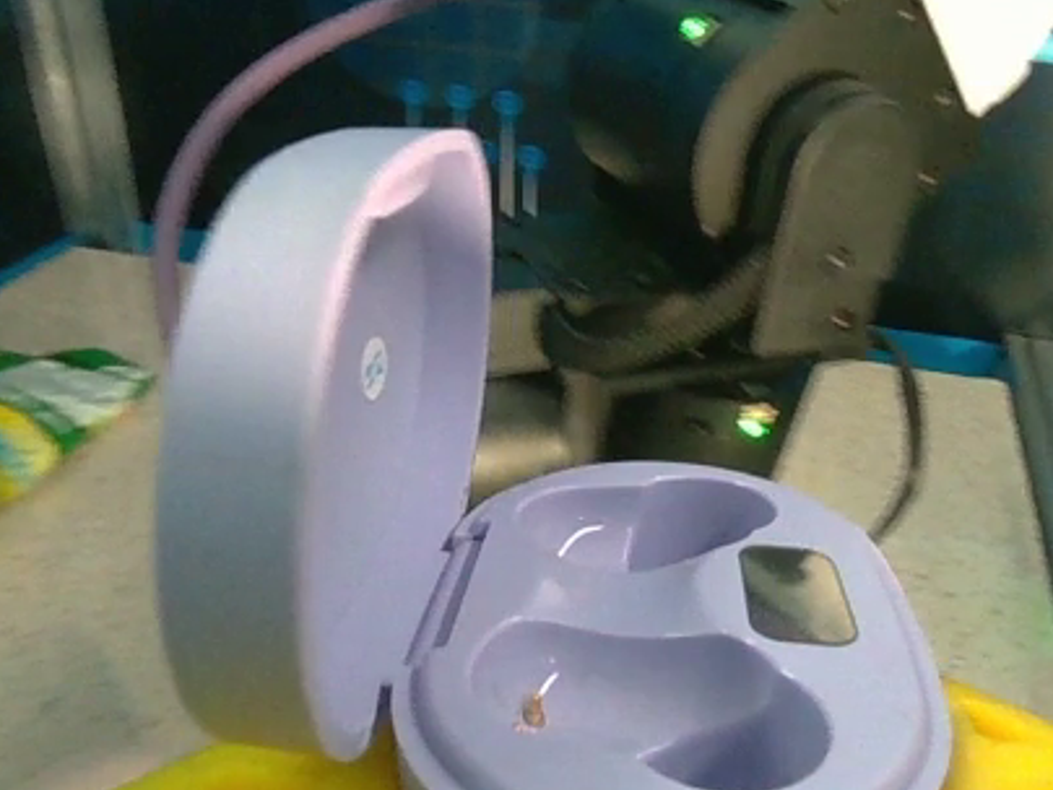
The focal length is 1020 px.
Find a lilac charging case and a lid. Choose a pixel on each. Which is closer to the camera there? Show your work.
Lilac charging case: pixel (653, 684), depth ≈ 7.2 cm
Lid: pixel (326, 378), depth ≈ 5.2 cm
Compare the depths: 5.2 < 7.2
Answer: lid
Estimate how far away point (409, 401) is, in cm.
9.2
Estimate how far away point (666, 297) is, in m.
0.216
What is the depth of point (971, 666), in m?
0.455
